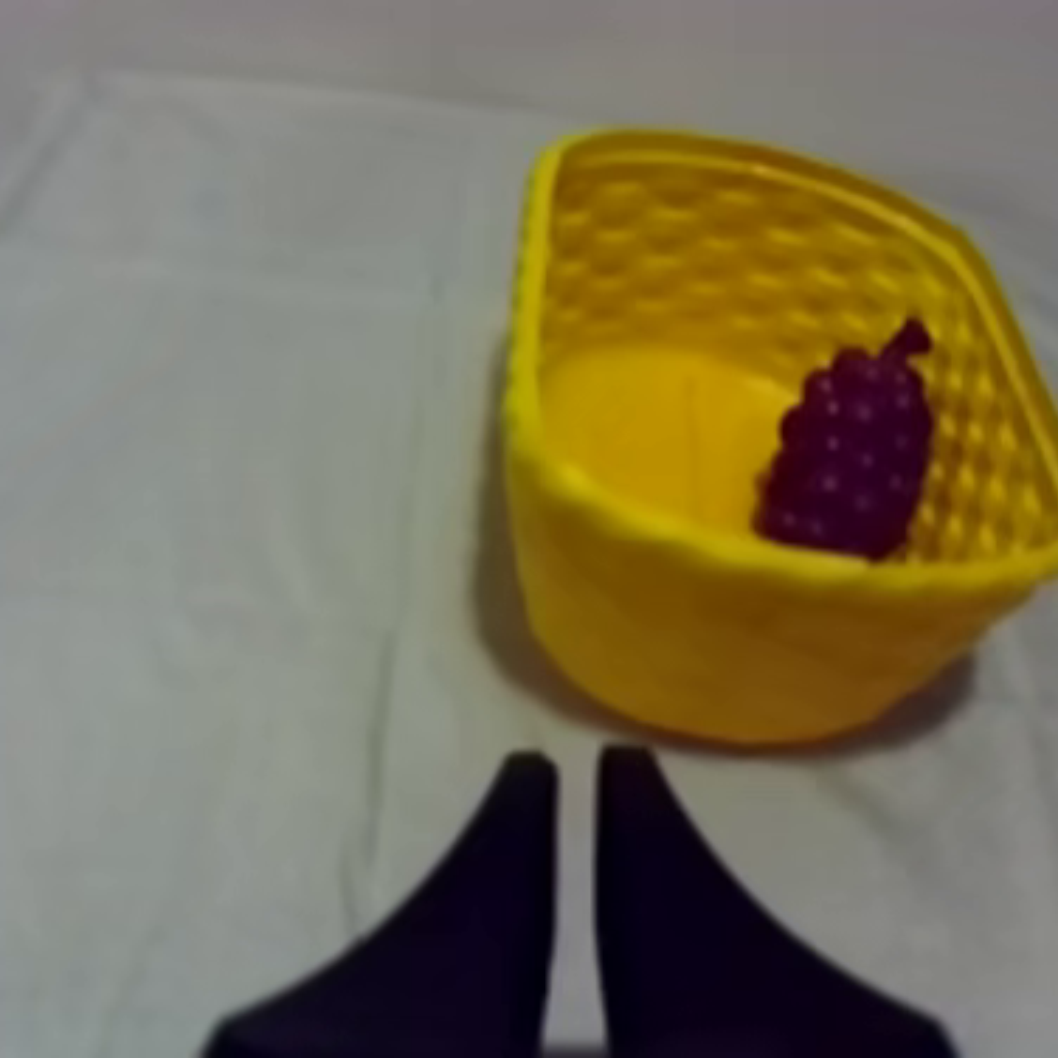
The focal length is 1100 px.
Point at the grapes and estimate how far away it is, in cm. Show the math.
Pixel: (853, 451)
Edge pixels: (780, 419), (929, 445)
Span in the image = sqrt((929 - 780)**2 + (445 - 419)**2) = 151 px
Physical span ~ 5.8 cm
Distance from the camera = focal length * physical span / span in the image = 1100 * 5.8 / 151 = 42.3 cm
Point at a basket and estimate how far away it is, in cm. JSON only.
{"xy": [730, 628], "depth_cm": 30.3}
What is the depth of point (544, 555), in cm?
31.3
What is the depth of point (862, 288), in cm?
46.0
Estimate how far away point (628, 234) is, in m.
0.446
